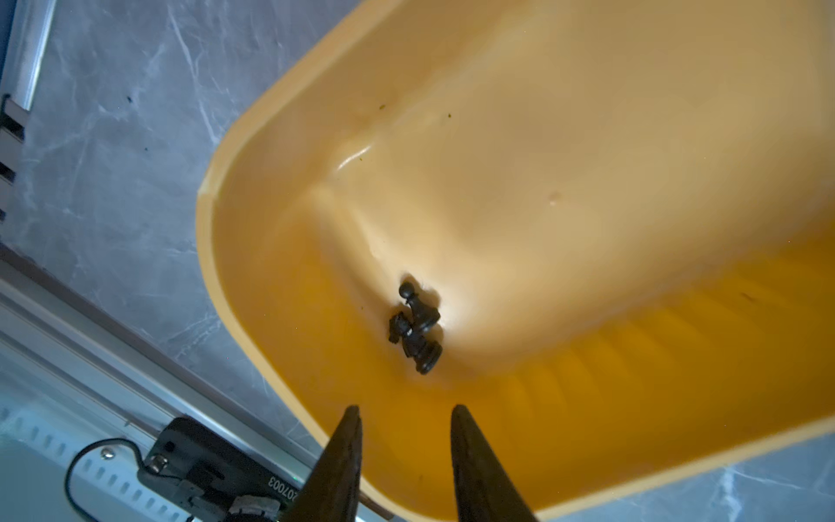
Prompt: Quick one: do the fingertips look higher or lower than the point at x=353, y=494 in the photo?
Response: The fingertips are higher in the photo.

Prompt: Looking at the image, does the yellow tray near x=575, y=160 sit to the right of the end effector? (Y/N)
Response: Y.

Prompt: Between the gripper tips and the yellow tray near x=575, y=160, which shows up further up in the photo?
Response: In the photo, the yellow tray near x=575, y=160 appears further up.

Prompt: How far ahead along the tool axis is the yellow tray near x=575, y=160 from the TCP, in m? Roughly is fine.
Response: Something like 0.07 m.

